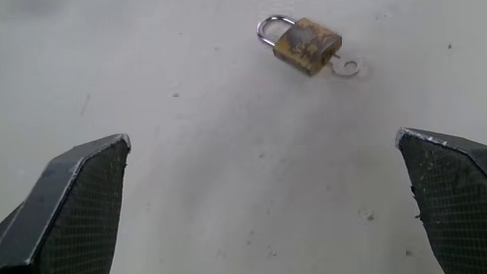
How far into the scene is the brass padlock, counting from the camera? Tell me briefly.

Looks like 156 millimetres.

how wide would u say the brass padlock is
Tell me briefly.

Close to 21 millimetres.

